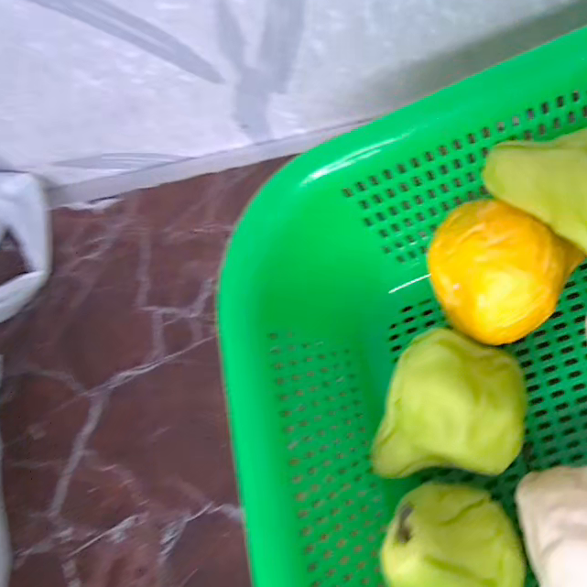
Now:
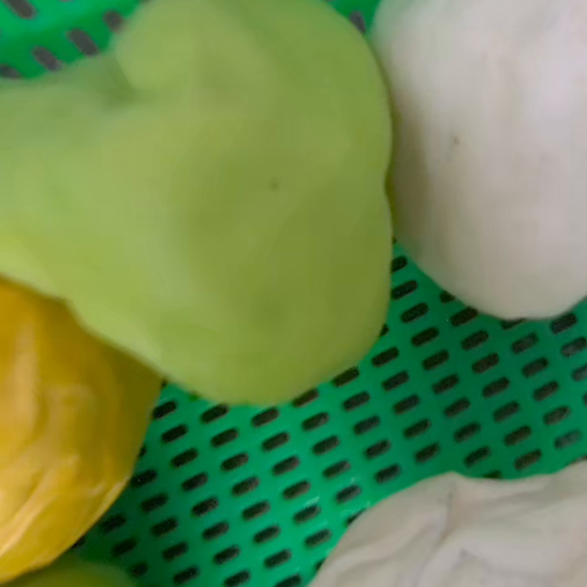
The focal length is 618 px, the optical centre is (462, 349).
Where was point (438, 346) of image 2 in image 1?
out of view
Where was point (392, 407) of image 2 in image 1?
out of view
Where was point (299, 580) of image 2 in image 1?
out of view
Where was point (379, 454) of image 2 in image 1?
out of view
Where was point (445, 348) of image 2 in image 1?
out of view
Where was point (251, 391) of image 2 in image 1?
out of view
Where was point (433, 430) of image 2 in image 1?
out of view
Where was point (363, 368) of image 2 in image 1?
out of view
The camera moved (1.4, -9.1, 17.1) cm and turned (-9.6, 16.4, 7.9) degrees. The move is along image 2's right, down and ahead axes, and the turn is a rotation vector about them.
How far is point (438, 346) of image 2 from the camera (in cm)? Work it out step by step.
Same point in image 1: out of view, so can't triangulate
Depth by eye ≈ 16.3 cm
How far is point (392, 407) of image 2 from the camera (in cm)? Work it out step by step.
Same point in image 1: out of view, so can't triangulate
Depth by eye ≈ 16.3 cm
